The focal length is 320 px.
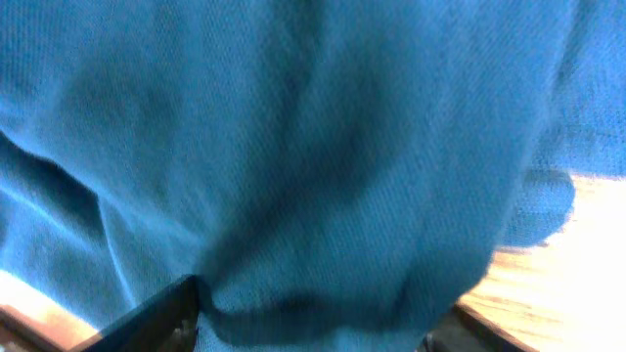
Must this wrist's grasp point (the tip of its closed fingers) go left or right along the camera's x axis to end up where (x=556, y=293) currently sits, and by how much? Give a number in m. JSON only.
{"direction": "right", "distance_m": 0.072}

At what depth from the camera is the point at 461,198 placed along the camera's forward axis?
69mm

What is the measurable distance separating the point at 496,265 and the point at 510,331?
0.081 feet

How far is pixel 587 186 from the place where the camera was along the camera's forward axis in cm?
7.9

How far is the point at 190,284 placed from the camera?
87mm

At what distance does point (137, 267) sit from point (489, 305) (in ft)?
0.360

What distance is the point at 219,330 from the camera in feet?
0.291

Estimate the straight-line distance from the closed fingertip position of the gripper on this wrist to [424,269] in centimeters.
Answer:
3.6

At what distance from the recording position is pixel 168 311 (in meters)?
0.073

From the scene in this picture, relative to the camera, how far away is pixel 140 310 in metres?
0.068

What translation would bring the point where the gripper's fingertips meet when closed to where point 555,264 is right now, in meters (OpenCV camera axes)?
(0.069, -0.010, -0.006)

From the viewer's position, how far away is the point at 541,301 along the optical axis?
94 mm

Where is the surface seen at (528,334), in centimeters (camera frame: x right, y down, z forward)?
(6.9, 5.0, 9.9)

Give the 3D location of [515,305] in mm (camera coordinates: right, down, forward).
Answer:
(64, 41, 98)

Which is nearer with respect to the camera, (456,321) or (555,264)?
(456,321)

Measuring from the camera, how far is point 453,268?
0.073 meters

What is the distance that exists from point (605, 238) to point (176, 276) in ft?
0.379

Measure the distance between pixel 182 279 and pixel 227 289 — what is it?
13 mm

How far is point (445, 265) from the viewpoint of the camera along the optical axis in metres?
0.073

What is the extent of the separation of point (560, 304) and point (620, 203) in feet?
0.112

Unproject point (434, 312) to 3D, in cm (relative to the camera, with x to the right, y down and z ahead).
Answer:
(3.0, 3.3, 7.6)

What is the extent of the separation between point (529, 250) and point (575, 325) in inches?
1.05
